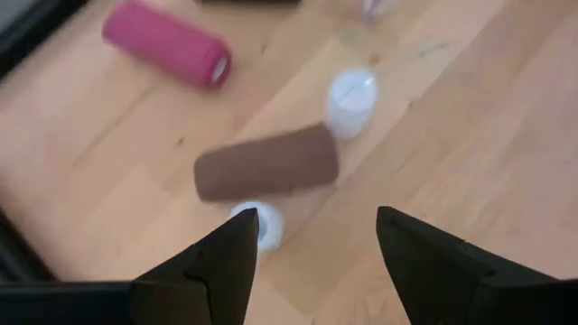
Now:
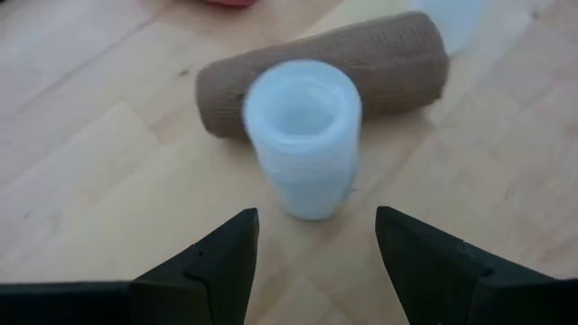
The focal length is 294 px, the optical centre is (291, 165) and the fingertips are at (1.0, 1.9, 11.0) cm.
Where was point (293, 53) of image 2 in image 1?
[250, 150]
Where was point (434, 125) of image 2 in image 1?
[338, 188]
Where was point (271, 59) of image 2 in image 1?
[238, 153]
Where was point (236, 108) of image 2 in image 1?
[219, 187]
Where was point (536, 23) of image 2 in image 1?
[409, 111]
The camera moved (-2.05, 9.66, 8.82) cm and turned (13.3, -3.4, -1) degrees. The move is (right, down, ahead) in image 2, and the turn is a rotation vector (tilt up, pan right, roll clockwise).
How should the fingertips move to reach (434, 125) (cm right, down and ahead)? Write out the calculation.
Match in image 1: (338, 188)
Lens distortion: small
Without the rotation = (338, 188) rotated by (-13.3, 3.4, 1) degrees = (358, 261)
Shift in y = 261 - 125 = 136 px
Pixels from centre = 261 - 165 = 96 px
Depth = (focal length * move down - pixels from centre * move ahead) / shift = (294 * 9.66 - 96 * 8.82) / 136 = (2840.04 - 846.72) / 136 = 1993.32 / 136 = 14.7 cm
Right of the camera = (x - centre x) * depth / focal length = (434 - 291) * 14.7 / 294 = 7.1 cm
Down from the camera = (y - centre y) * depth / focal length = (125 - 165) * 14.7 / 294 = -2.0 cm
Offset = (right, down, depth) - fingertips = (7.1, -2.0, 14.7) - (1.0, 1.9, 11.0) = (6.1, -3.9, 3.7) cm
Would the fingertips close on that exact spot? no
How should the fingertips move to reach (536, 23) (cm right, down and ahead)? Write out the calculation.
Match in image 1: (409, 111)
Lens distortion: small
Without the rotation = (409, 111) rotated by (-13.3, 3.4, 1) degrees = (428, 182)
Shift in y = 182 - 23 = 159 px
Pixels from centre = 182 - 165 = 17 px
Depth = (focal length * move down - pixels from centre * move ahead) / shift = (294 * 9.66 - 17 * 8.82) / 159 = (2840.04 - 149.94) / 159 = 2690.1 / 159 = 16.9 cm
Right of the camera ~ 14.3 cm
Down from the camera ~ -8.3 cm
Offset = (right, down, depth) - fingertips = (14.3, -8.3, 16.9) - (1.0, 1.9, 11.0) = (13.3, -10.2, 5.9) cm
Would the fingertips close on that exact spot? no
